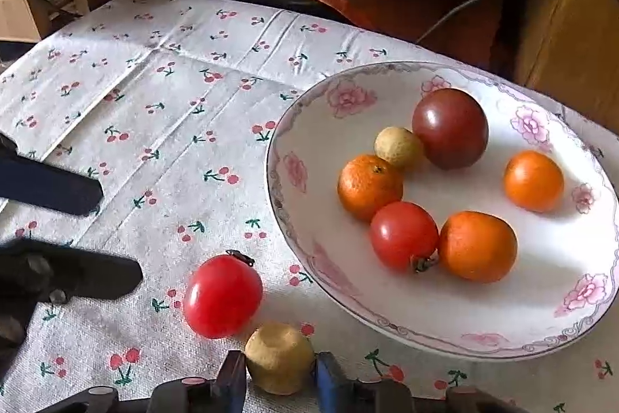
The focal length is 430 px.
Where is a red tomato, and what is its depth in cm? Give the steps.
Location: (403, 234)
Opposite edges: (375, 252), (431, 216)
Size in pixels = √((431 - 375)² + (252 - 216)²) = 67 px
Actual size ≈ 2.9 cm
Depth = focal length · actual size / size in pixels = 430 · 2.9 / 67 = 18.6 cm
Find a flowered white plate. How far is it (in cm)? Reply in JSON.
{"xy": [593, 313], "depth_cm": 14.2}
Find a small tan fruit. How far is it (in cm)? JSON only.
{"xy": [280, 357], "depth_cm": 14.1}
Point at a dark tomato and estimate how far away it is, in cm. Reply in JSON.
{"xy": [450, 128], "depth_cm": 19.5}
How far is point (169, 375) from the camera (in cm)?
17.0
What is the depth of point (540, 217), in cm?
20.0
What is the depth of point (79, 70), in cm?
28.5
